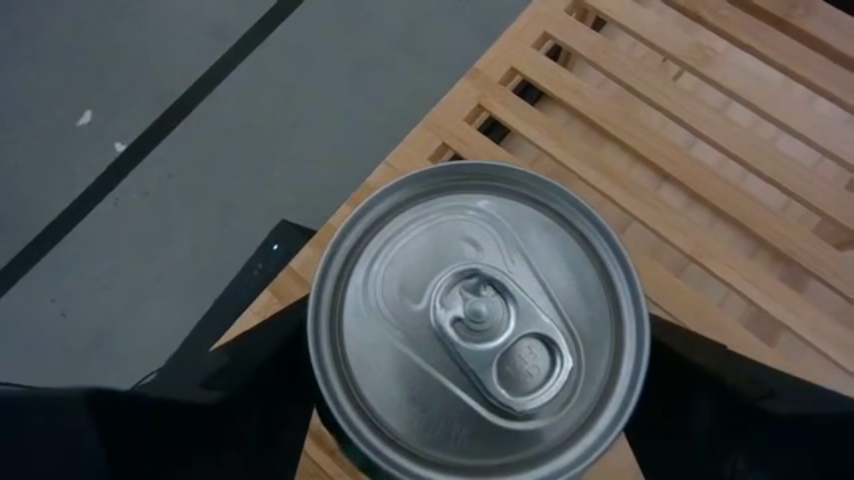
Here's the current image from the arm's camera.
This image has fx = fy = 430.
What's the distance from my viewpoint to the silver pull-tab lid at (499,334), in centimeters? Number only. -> 6.8
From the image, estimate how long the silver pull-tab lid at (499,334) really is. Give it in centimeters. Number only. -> 2.5
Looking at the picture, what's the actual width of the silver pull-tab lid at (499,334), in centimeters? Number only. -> 1.5
